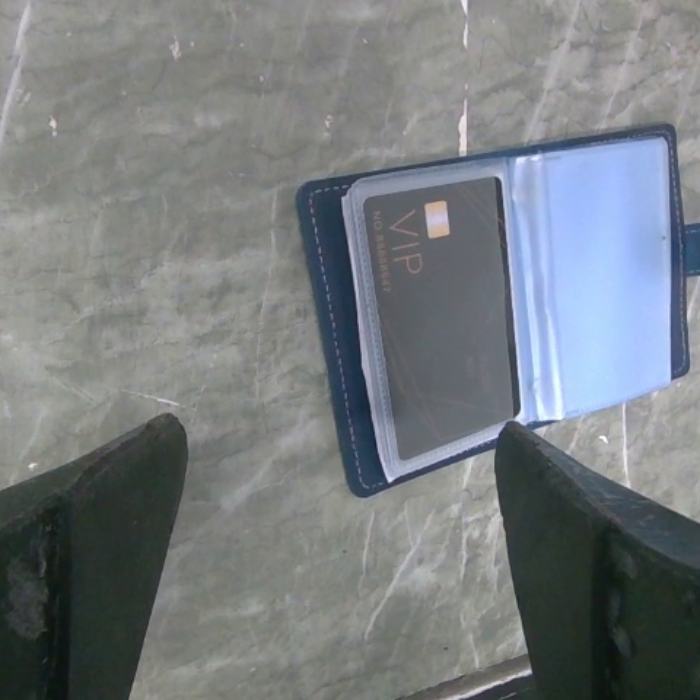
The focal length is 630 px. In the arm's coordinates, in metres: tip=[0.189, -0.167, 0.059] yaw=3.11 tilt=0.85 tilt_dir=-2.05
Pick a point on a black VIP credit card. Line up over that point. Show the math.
Black VIP credit card: at (432, 225)
Going straight down, the gripper lands at: (269, 386)
Error right in the picture ≈ 0.049 m
Error up in the picture ≈ 0.051 m
Picture right, in the arm's axes = (cos(yaw), sin(yaw)) = (cos(3.11), sin(3.11)) = (-1.000, 0.032)
Picture up, in the arm's axes = (-sin(yaw), cos(yaw)) = (-0.032, -1.000)
Move = error right · picture right + error up · picture up = 0.049 · (-1.000, 0.032) + 0.051 · (-0.032, -1.000) = (-0.051, -0.049) m
Goal = tip + move = (0.189, -0.167) + (-0.051, -0.049) = (0.138, -0.216) m
Length of the move = √((-0.051)² + (-0.049)²) = 0.071 m
Lined up before moving (within 0.02 m)? 0.071 ≥ 0.02, so no
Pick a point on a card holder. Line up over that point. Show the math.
Card holder: at (573, 346)
Going straight down, the gripper lands at: (269, 386)
Error right in the picture ≈ 0.111 m
Error up in the picture ≈ 0.009 m
Picture right, in the arm's axes = (cos(yaw), sin(yaw)) = (cos(3.11), sin(3.11)) = (-1.000, 0.032)
Picture up, in the arm's axes = (-sin(yaw), cos(yaw)) = (-0.032, -1.000)
Move = error right · picture right + error up · picture up = 0.111 · (-1.000, 0.032) + 0.009 · (-0.032, -1.000) = (-0.111, -0.005) m
Goal = tip + move = (0.189, -0.167) + (-0.111, -0.005) = (0.078, -0.172) m
Length of the move = √((-0.111)² + (-0.005)²) = 0.111 m
Lined up before moving (within 0.02 m)? 0.111 ≥ 0.02, so no
